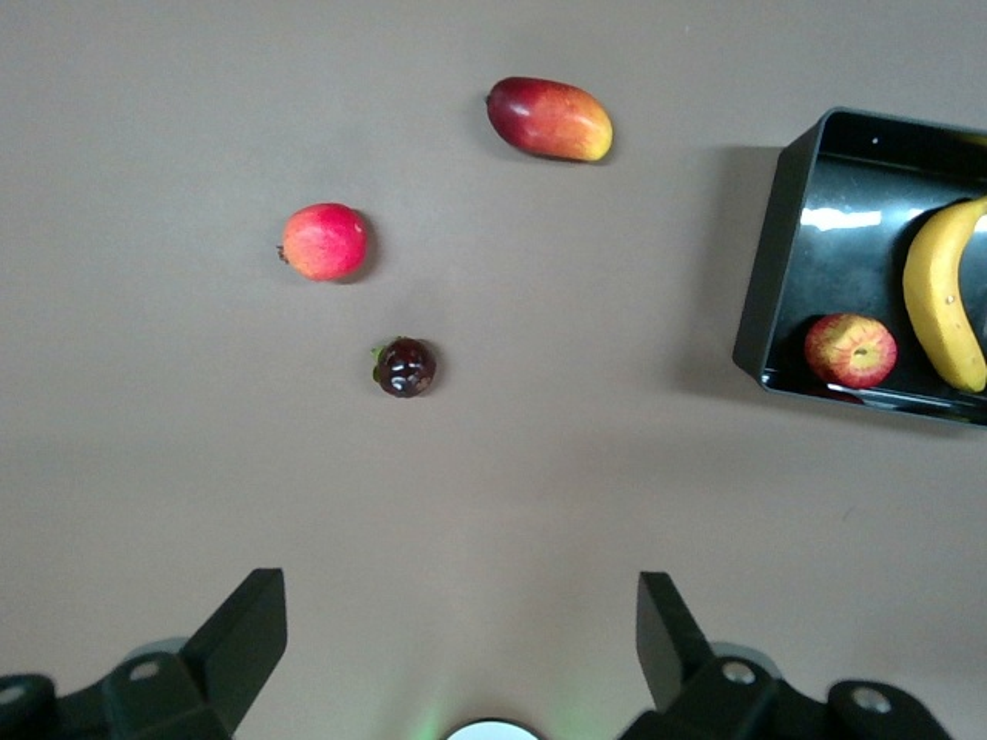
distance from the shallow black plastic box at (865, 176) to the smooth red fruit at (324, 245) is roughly 53.2 cm
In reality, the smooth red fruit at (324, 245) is 7.7 cm wide.
